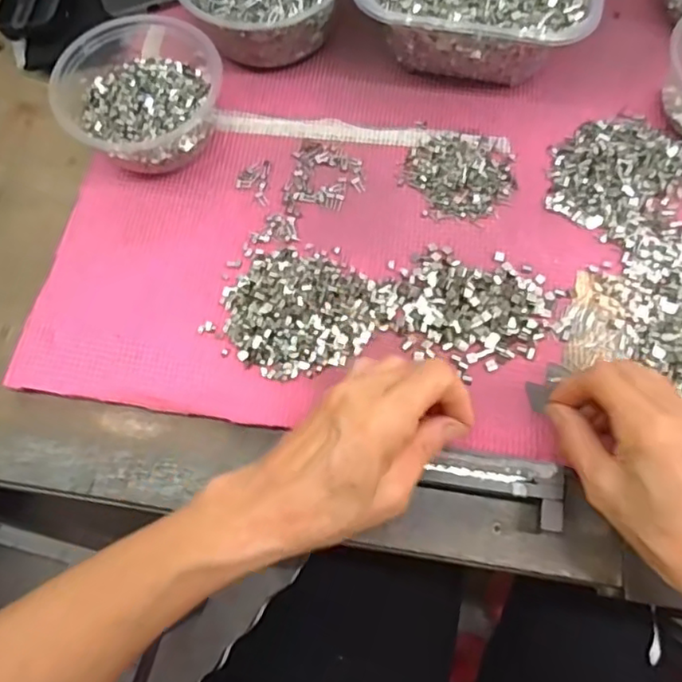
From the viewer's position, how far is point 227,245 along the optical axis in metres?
0.439

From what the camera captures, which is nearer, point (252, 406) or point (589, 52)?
point (252, 406)

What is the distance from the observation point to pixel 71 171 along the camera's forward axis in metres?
0.474

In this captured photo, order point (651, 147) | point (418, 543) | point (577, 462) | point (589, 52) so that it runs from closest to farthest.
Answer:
point (577, 462), point (418, 543), point (651, 147), point (589, 52)

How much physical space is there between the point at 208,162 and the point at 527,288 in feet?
0.830

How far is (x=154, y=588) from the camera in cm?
29.8

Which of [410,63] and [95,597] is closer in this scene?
[95,597]

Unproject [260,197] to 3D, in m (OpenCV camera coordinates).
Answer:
(-0.060, -0.107, 0.450)

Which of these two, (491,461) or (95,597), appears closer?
(95,597)

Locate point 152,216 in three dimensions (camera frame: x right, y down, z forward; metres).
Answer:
(-0.138, -0.092, 0.450)

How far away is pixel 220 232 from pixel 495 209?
0.200 meters

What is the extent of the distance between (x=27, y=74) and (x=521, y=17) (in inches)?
15.83

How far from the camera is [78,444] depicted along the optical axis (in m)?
0.406

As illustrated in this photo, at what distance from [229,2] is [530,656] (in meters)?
0.581

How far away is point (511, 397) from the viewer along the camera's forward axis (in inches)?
15.51

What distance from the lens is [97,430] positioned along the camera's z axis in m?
0.409

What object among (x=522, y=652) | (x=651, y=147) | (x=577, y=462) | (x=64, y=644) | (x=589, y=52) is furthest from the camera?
(x=522, y=652)

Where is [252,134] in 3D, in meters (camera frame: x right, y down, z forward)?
(-0.068, -0.161, 0.470)

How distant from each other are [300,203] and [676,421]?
11.07 inches

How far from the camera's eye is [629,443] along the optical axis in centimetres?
30.6

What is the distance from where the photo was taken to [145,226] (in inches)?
17.60

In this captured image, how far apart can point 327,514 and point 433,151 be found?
0.922ft

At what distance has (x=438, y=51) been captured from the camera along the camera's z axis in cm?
43.8
